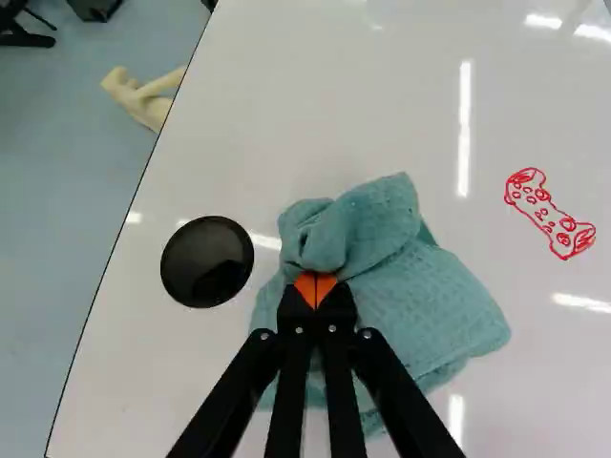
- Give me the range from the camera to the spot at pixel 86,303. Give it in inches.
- It's roughly 36.2in from the lens.
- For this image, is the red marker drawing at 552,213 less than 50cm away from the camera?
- yes
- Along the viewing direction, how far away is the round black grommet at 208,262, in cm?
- Depth: 21.8cm.
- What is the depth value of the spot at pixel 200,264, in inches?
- It's 8.5in away.
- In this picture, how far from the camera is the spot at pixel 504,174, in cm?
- Roughly 23.9cm.
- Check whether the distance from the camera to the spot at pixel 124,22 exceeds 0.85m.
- yes
